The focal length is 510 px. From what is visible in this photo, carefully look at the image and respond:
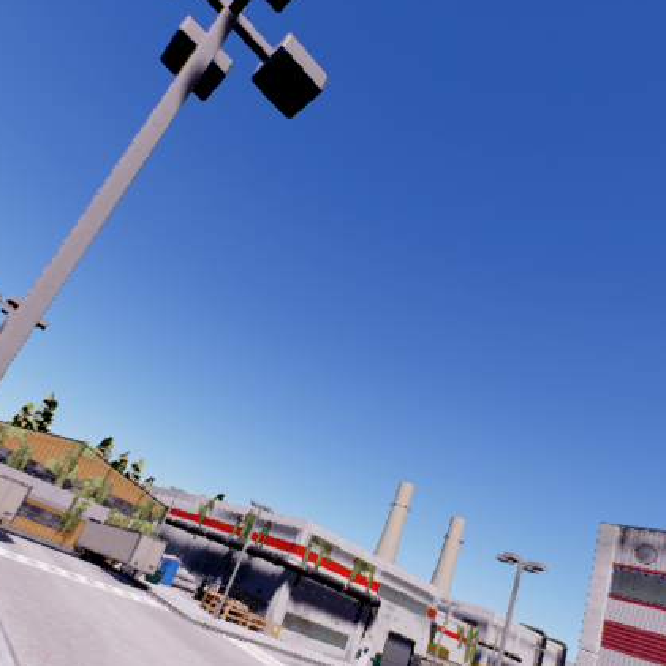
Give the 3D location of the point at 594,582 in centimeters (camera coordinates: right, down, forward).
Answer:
(1532, 1493, 2908)

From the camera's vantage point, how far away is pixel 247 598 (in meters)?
45.5

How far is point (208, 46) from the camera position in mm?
5734

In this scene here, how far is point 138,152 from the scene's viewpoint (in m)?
5.00

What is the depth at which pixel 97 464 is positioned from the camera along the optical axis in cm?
5233

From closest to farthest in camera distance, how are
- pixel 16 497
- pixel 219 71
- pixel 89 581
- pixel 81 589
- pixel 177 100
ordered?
pixel 177 100
pixel 219 71
pixel 81 589
pixel 89 581
pixel 16 497

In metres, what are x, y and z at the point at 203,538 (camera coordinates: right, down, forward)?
(-16.49, 26.19, 60.06)

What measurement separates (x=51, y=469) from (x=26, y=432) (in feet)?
14.7

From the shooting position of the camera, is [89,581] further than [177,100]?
Yes

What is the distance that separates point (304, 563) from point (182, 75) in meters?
47.5

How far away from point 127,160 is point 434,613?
6469cm

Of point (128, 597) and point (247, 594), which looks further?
point (247, 594)

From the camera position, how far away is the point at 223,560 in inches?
2138

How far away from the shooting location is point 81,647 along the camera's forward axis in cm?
1667

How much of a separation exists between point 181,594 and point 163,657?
31269 mm

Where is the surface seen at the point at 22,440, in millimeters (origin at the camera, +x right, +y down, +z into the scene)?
(-31365, 11052, 48248)

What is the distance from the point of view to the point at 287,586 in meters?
45.1

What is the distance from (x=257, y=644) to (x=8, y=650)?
2725cm

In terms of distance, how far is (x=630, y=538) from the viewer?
29.5m

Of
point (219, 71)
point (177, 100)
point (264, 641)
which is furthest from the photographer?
point (264, 641)

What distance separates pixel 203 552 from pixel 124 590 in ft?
81.1

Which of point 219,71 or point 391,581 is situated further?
point 391,581

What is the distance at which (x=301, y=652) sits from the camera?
1569 inches
